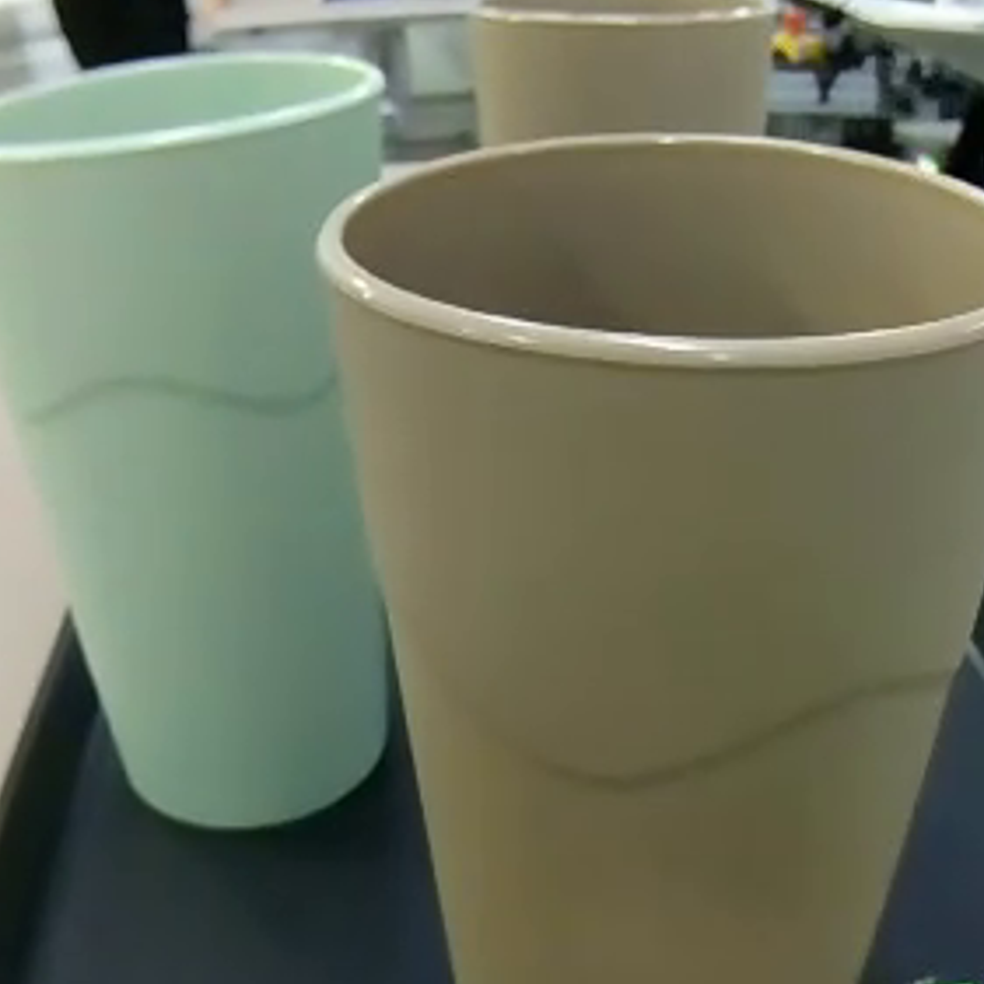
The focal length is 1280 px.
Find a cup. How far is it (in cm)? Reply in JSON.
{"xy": [688, 390], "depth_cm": 11.1}
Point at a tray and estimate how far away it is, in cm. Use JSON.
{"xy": [120, 926], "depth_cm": 26.4}
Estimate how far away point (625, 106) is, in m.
0.306
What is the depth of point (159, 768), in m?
0.281
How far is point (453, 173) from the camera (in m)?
0.168
